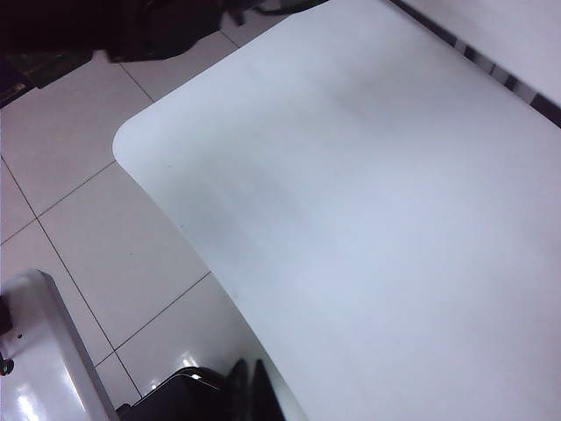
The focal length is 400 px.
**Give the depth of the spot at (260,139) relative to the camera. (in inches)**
I'd say 21.5 inches.

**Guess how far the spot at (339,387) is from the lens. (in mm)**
I'd estimate 409 millimeters.

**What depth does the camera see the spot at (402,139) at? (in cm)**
It's roughly 51.6 centimeters from the lens.

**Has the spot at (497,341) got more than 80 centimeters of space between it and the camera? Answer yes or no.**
no

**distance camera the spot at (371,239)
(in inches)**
Looks like 18.4 inches.

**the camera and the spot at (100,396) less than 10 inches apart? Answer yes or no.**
no

